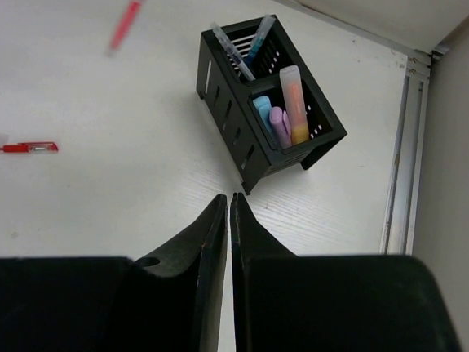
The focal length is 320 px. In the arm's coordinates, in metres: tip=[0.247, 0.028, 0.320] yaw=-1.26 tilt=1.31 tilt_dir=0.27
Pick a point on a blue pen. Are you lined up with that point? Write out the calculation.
Blue pen: at (267, 20)
Where the gripper would land, going straight down: (199, 270)
Offset right in the image ≈ 0.065 m
Offset up in the image ≈ 0.285 m
Image right, in the arm's axes = (cos(yaw), sin(yaw)) = (cos(-1.26), sin(-1.26)) = (0.306, -0.952)
Image up, in the arm's axes = (-sin(yaw), cos(yaw)) = (0.952, 0.306)
Move = offset right * image right + offset up * image up = 0.065 * (0.306, -0.952) + 0.285 * (0.952, 0.306) = (0.291, 0.025) m
Goal = tip + move = (0.247, 0.028) + (0.291, 0.025) = (0.538, 0.053) m
Length of the move = sqrt(0.291^2 + 0.025^2) = 0.292 m
Lined up (within 0.02 m)? 0.292 >= 0.02, so no
